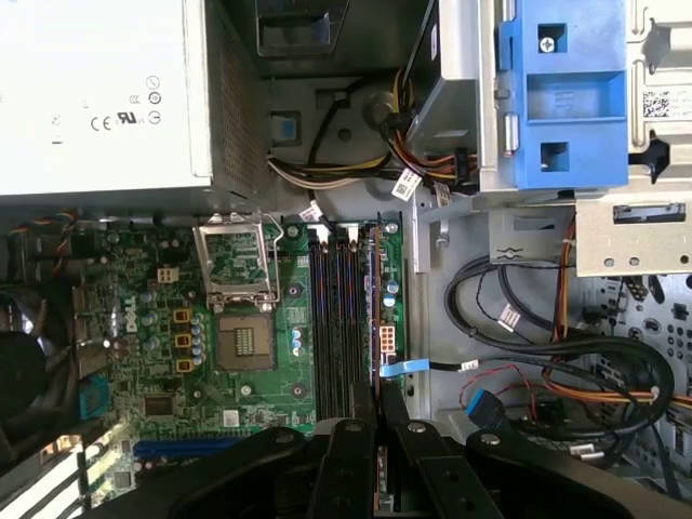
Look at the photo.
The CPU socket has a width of 4.2 cm.
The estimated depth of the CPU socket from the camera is 31.6 cm.
